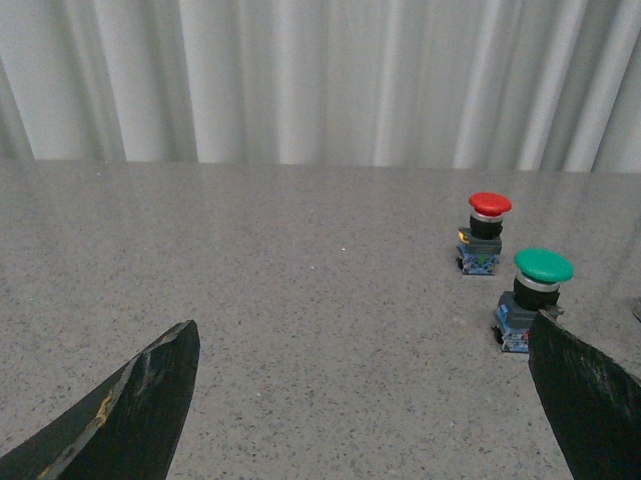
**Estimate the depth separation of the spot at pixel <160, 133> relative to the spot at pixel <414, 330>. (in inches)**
roughly 13.9 inches

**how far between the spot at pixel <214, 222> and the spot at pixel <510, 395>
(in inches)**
roughly 14.3 inches

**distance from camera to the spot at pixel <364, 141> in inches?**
roughly 26.0 inches

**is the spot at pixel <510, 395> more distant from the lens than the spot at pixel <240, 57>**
no

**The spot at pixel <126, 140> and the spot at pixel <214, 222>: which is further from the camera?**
the spot at pixel <126, 140>

